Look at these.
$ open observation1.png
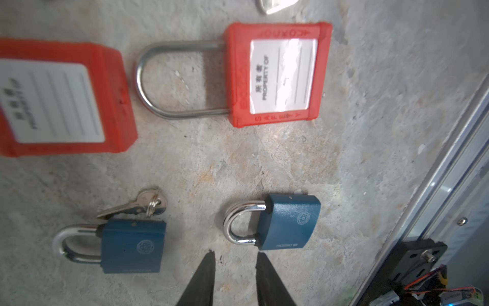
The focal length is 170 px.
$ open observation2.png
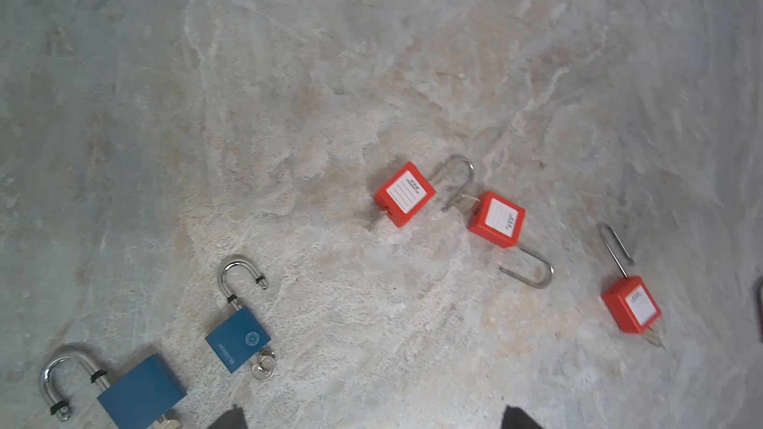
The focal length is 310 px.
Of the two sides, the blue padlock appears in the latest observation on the left.
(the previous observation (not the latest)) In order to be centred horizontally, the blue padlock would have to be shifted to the right.
